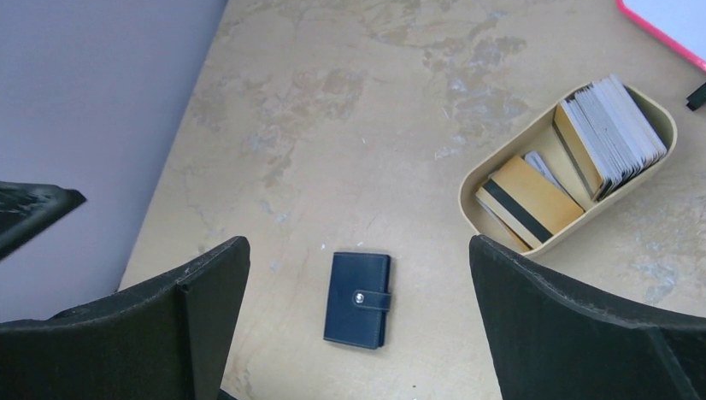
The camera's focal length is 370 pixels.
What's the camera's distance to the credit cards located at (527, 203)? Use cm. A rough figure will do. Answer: 36 cm
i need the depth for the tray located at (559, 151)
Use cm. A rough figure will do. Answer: 38 cm
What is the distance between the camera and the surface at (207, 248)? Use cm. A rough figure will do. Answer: 59 cm
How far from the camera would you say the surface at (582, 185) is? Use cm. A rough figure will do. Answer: 36 cm
